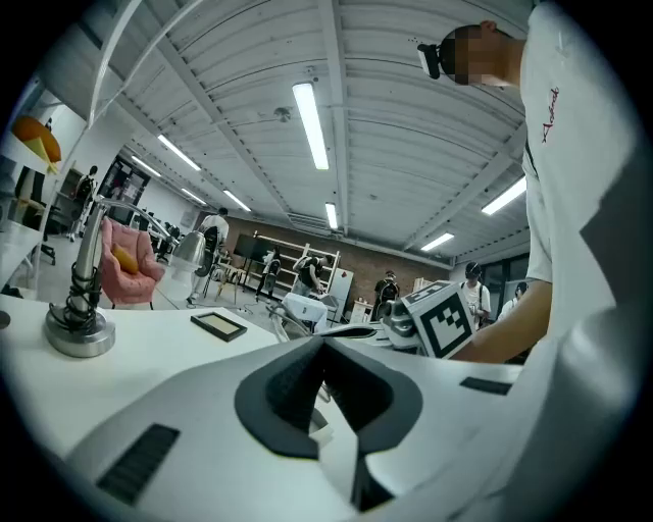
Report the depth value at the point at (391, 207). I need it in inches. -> 119.1 in or so.
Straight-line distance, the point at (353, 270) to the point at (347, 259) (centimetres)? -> About 37.9 cm.
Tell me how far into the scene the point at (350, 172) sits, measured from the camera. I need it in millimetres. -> The point at (350, 172) sits about 2430 mm away.
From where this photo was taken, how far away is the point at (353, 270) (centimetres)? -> It's roughly 448.1 cm from the lens.
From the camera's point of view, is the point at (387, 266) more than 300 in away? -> No.
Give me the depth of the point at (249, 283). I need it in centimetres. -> That's 421.9 cm.
